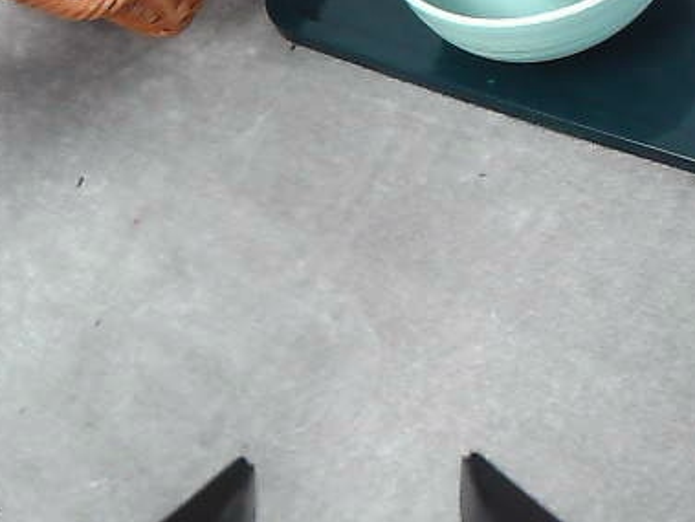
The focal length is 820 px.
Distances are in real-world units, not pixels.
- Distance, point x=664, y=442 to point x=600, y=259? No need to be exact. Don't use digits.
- Seven centimetres
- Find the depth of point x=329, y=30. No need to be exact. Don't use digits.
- Thirty-eight centimetres
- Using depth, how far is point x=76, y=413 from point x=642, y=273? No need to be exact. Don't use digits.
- Twenty-four centimetres
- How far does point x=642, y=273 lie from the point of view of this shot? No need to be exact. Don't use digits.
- Thirty centimetres
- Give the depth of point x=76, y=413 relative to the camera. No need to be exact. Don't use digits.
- Thirty-five centimetres
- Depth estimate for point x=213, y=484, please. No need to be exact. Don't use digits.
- Eleven centimetres
